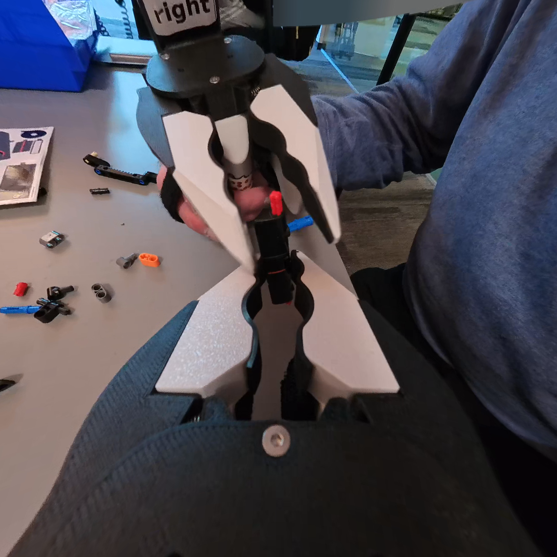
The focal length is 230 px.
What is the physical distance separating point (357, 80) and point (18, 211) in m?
3.701

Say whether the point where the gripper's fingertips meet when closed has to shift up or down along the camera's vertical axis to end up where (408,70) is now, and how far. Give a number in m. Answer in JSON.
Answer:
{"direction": "up", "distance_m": 0.242}

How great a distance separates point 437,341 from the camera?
0.299 m

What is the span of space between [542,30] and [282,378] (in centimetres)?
32.6

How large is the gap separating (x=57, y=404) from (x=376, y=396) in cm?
18.6

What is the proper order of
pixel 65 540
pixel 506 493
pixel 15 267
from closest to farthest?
1. pixel 65 540
2. pixel 15 267
3. pixel 506 493

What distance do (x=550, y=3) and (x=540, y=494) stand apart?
0.409 m

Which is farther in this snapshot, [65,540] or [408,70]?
[408,70]

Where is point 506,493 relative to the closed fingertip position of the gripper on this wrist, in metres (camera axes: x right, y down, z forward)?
(0.219, 0.221, 0.072)

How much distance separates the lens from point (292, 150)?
0.117 meters

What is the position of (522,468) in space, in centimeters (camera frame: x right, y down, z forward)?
(24.2, 18.8, 23.1)

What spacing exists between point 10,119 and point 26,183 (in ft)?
0.494

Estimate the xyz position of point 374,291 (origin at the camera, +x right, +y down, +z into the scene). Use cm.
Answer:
(16.3, 2.2, 39.6)

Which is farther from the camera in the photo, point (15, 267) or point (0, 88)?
point (0, 88)

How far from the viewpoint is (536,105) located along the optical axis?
177 mm

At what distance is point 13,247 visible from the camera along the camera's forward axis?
195 mm

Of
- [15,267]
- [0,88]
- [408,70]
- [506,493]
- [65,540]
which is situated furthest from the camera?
[0,88]

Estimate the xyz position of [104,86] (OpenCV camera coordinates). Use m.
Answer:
(-0.271, -0.299, 0.365)

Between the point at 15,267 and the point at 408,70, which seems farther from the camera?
the point at 408,70

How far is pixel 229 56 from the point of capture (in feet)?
0.467

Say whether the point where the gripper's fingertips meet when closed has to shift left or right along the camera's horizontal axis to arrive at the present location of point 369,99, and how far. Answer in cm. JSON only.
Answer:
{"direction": "right", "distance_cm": 10.8}

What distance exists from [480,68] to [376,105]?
0.096m

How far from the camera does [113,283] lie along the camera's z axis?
0.191 metres

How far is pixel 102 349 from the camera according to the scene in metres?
0.163

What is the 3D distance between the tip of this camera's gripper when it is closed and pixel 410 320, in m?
0.278

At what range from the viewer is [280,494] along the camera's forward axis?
0.138 feet

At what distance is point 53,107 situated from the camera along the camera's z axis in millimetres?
314
